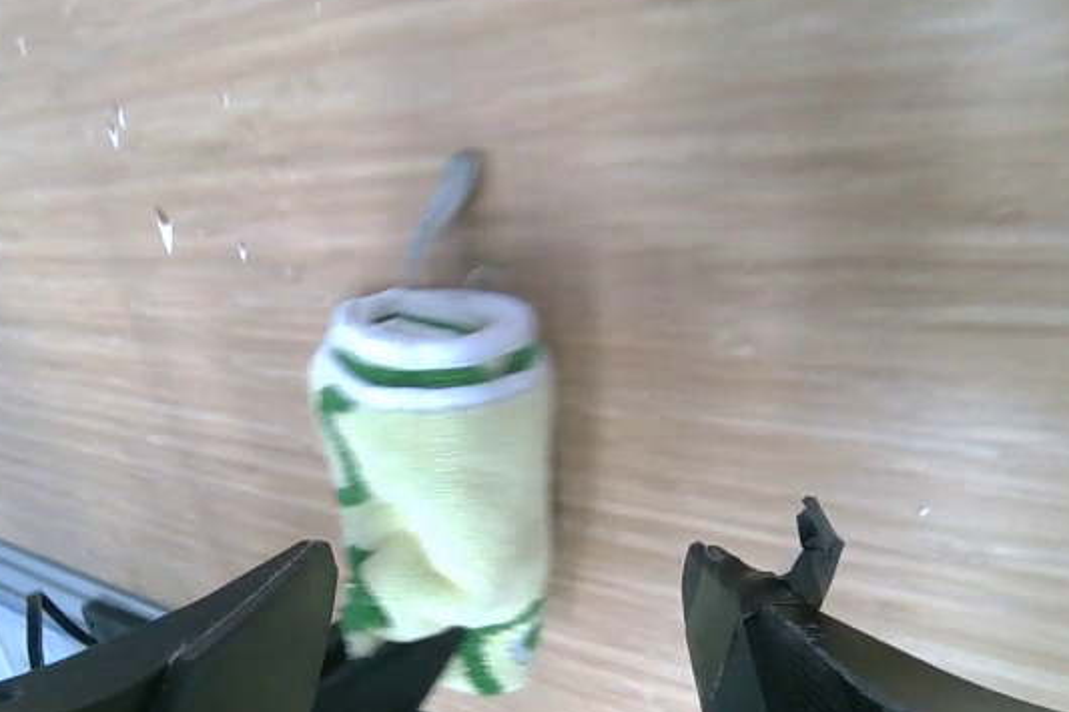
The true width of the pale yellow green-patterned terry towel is 60 mm.
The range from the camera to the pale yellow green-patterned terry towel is 189 mm.
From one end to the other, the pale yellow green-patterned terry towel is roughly 95 mm.
